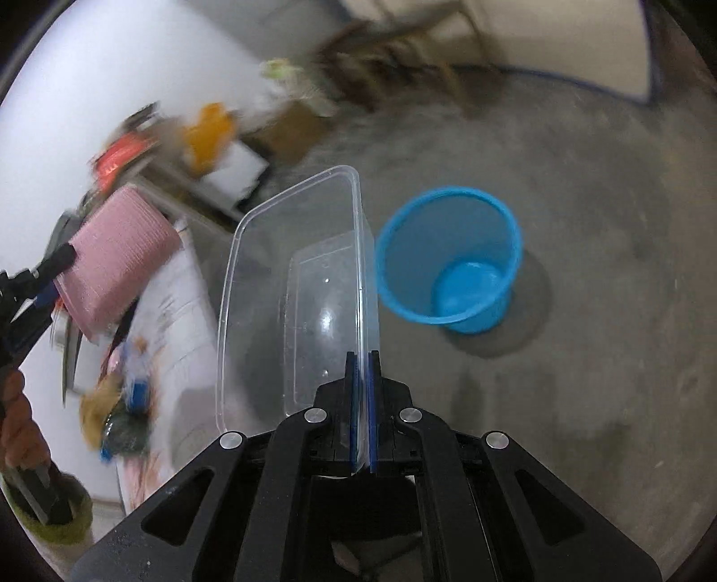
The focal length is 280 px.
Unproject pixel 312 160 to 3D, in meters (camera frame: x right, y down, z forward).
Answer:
(-0.266, -0.662, 1.223)

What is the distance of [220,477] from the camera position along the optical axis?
0.160 ft

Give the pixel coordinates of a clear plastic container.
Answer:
[291, 286]

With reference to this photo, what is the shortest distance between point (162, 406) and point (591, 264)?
0.78 m

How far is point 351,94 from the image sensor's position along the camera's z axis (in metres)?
1.30

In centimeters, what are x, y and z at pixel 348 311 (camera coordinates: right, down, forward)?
(-1.2, 1.1, 18.4)

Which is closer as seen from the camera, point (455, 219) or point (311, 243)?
point (311, 243)

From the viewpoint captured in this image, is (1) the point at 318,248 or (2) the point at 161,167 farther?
(2) the point at 161,167

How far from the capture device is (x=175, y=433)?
0.20 meters

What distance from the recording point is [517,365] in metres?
0.49

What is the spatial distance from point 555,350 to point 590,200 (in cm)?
38.5

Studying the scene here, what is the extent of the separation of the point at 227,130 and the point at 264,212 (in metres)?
1.65

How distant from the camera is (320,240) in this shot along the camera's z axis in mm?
220

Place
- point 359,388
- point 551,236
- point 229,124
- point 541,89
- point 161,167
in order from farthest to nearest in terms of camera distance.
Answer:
point 229,124, point 161,167, point 541,89, point 551,236, point 359,388

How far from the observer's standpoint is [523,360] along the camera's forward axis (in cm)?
48.3

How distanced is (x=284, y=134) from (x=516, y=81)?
1.13 meters

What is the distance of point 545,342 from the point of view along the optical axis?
1.535ft

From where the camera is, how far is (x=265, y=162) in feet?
4.88

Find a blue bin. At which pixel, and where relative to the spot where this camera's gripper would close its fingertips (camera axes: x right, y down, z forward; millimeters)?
[453, 259], offset (189, -114, 452)
